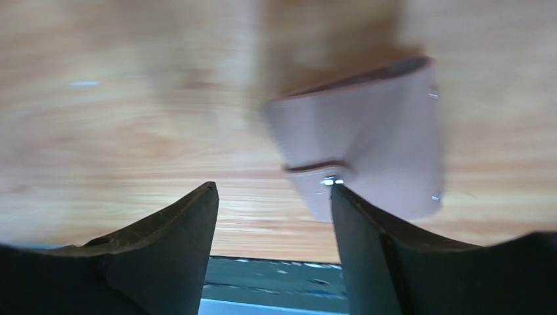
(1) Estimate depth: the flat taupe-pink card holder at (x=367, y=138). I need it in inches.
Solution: 6.1 in
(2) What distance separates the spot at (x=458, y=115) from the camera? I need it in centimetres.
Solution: 14.0 cm
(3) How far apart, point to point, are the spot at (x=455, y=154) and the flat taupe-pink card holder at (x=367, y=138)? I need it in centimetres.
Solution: 5.1 cm
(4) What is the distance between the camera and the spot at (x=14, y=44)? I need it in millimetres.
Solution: 159 mm
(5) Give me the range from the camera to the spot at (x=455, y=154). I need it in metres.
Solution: 0.156 m
